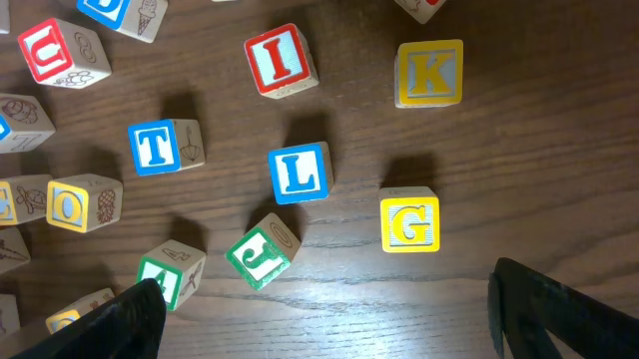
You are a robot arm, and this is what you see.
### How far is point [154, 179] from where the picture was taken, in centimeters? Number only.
22.7

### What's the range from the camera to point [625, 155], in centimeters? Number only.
17.7

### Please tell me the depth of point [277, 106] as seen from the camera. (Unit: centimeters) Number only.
20.4

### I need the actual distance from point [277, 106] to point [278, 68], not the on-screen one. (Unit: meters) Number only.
0.036

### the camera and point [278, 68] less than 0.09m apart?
no

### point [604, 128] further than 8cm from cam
yes

